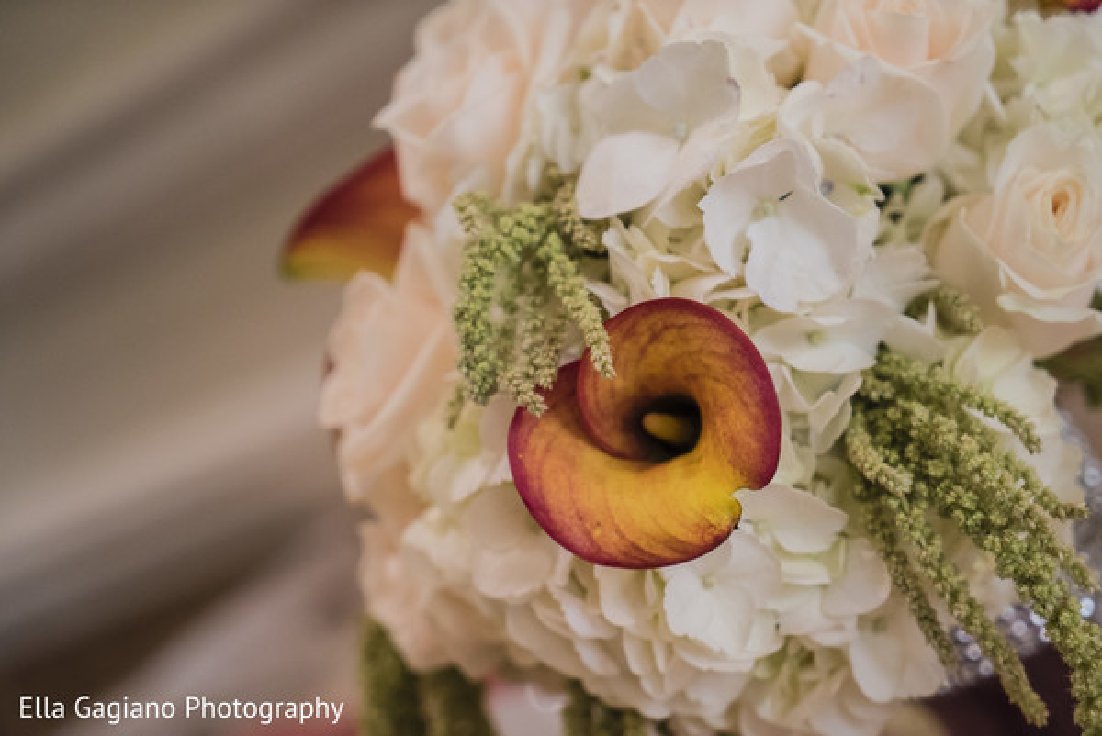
What's the length of the vector from the partially visible calla lily seen at [651, 439] to the green amaranthus sprig seen at [524, 294] in millimeters? They're about 45 mm apart.
What's the partially visible calla lily seen at [651, 439]'s width in millimeters? About 59 mm, judging by the image.
Find the true width of the white hydrangea bloom seen at [783, 230]. Use millimeters. 35 mm wide.
Report the longest visible dimension of the cream rose seen at [386, 360]. Use millimeters. About 75 mm, I think.
Which has the lower depth value, the partially visible calla lily seen at [651, 439] or the cream rose seen at [386, 360]? Looks like the partially visible calla lily.
How far into the scene is the green amaranthus sprig seen at [524, 294], counting from the camera in millimeters? Roughly 307 mm from the viewpoint.
